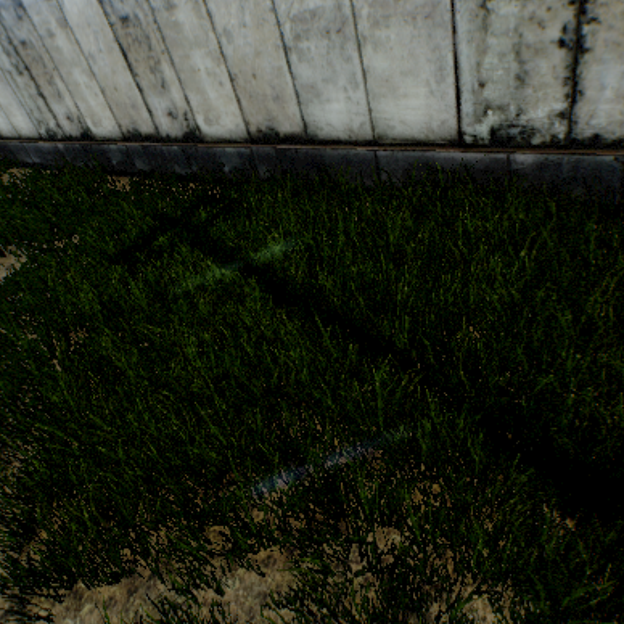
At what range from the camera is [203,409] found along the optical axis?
492 centimetres

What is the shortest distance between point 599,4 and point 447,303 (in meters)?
3.02

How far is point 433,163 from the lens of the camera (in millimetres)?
7141

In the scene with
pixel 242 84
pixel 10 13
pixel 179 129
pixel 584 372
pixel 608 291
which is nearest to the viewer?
pixel 584 372

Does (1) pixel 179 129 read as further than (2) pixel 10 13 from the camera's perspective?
No

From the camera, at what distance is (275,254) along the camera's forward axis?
6983 millimetres

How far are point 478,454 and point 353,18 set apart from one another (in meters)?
5.35

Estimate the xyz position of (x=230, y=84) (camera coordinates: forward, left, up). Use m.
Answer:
(8.32, 1.31, 3.55)

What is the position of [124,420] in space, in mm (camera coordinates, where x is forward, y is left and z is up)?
(5131, 1949, -1134)

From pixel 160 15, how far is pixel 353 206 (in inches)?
170

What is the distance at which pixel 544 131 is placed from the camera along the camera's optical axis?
614cm

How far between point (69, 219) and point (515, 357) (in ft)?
29.7

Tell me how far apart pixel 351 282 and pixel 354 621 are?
3271mm

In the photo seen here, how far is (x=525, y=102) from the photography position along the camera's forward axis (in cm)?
606

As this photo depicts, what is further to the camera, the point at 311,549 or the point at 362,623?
the point at 311,549

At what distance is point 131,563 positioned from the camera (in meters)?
4.31

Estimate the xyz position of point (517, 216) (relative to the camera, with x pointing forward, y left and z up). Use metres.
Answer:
(5.99, -2.25, 1.03)

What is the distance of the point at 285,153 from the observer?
28.0 feet

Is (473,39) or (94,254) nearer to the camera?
(473,39)

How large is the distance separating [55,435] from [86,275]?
132 inches

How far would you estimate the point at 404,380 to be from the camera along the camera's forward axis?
4.50 meters

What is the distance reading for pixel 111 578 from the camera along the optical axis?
4.12 meters

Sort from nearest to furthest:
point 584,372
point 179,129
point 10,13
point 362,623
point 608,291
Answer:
point 362,623
point 584,372
point 608,291
point 179,129
point 10,13
